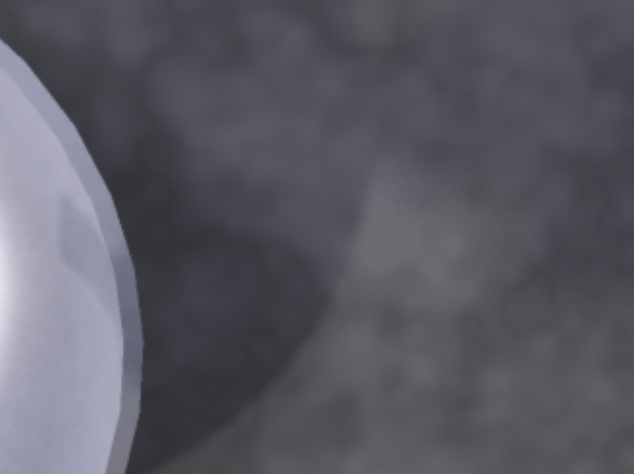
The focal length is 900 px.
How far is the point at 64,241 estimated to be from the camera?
0.150m

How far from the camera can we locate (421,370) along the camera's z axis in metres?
0.189

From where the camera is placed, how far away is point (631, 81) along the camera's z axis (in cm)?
18.4

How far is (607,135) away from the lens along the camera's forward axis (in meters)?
0.185

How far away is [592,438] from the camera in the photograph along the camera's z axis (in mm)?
200

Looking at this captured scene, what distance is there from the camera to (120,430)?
0.139 meters

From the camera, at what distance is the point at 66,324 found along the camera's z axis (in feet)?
0.511

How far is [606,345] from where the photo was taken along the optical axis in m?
0.196

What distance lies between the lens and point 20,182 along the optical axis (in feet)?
0.495
